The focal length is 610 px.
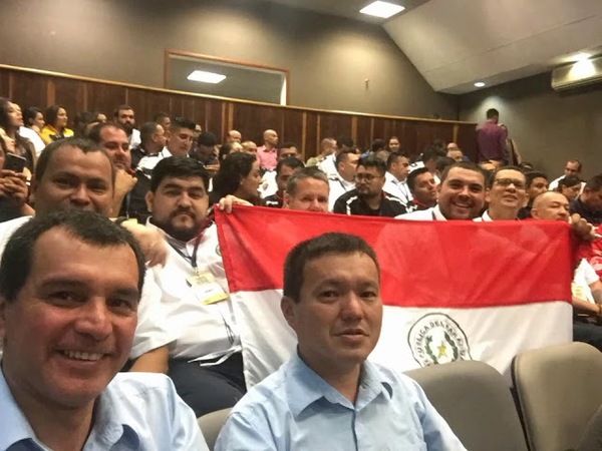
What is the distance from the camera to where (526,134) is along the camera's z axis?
11.0m

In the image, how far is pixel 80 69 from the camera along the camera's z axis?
28.8ft

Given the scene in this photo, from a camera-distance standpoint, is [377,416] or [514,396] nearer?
[377,416]

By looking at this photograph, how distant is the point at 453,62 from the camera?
35.4 ft

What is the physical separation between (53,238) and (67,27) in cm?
870

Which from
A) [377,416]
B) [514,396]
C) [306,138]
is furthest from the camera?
[306,138]

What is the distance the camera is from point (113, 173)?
203 centimetres

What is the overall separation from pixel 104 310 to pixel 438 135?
10.8m

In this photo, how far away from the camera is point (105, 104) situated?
839 cm

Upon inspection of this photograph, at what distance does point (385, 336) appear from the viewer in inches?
93.5

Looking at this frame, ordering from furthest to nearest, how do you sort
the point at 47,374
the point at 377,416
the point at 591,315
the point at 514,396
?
the point at 591,315 → the point at 514,396 → the point at 377,416 → the point at 47,374

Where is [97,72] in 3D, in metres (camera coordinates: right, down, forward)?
(-2.95, -2.22, 8.94)

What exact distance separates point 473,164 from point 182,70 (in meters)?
7.76

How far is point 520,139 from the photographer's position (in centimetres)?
1116

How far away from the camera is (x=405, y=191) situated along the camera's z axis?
659cm

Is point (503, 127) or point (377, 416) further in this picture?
point (503, 127)

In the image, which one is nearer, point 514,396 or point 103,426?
point 103,426

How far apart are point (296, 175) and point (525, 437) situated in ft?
5.62

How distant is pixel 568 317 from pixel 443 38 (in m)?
8.47

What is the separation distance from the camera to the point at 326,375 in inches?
60.3

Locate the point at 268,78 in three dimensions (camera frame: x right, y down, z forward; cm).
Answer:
(-57, -259, 1081)

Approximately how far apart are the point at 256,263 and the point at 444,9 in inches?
334

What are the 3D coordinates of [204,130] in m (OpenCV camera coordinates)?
(-1.44, -1.41, 9.12)
